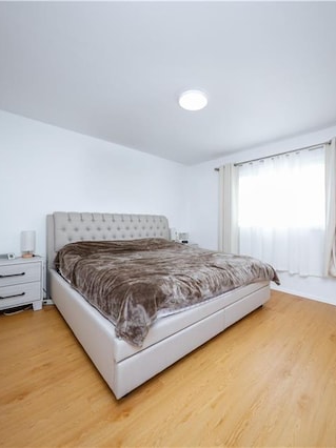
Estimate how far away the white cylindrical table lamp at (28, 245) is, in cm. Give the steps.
Edges: (27, 230), (27, 257)
Real size ≈ 32.3 cm
Size in the image = 257 − 230 = 27 px
Focal length ≈ 210 px
Depth = focal length × real size / size in the image = 210 × 32.3 / 27 = 251.2 cm
